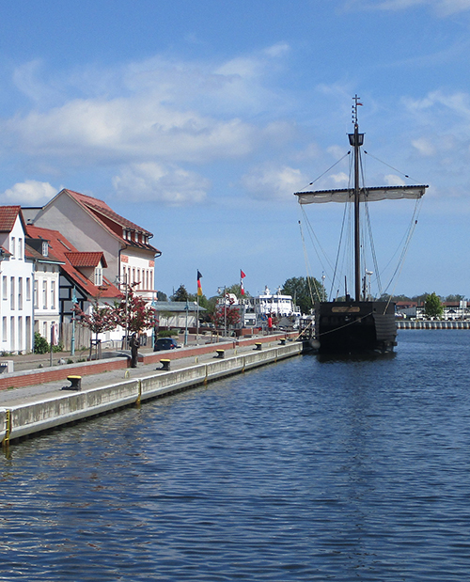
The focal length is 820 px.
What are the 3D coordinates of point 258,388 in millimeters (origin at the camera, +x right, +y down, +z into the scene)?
(1231, 5020, 41906)

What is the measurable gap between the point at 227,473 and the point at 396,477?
12.9 ft

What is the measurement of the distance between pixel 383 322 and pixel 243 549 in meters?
58.1

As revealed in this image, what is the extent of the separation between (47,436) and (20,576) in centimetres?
1172

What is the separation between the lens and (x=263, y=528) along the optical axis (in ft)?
47.7

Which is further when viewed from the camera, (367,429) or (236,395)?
(236,395)

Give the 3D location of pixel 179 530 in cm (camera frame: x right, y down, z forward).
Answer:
(-99, 423, 1440)

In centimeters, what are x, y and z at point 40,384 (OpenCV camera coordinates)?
(-701, 336, 2947)

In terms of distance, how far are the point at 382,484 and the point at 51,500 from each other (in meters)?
7.26

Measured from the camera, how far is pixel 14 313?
48188mm

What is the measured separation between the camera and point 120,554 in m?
13.1

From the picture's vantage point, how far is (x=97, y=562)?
12.7 metres

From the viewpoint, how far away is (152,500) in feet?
54.3

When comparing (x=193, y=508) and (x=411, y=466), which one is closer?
(x=193, y=508)

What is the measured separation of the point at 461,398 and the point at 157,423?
626 inches

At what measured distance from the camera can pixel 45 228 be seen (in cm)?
6988

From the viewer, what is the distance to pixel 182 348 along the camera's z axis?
171ft

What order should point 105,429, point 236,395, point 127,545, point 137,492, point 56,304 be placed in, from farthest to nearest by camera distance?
1. point 56,304
2. point 236,395
3. point 105,429
4. point 137,492
5. point 127,545

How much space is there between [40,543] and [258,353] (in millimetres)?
44236

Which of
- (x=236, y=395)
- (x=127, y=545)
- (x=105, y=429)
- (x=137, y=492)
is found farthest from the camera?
(x=236, y=395)

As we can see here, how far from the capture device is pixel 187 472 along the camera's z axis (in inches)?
757

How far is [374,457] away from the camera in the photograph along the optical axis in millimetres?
21672

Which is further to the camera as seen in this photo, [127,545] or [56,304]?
[56,304]
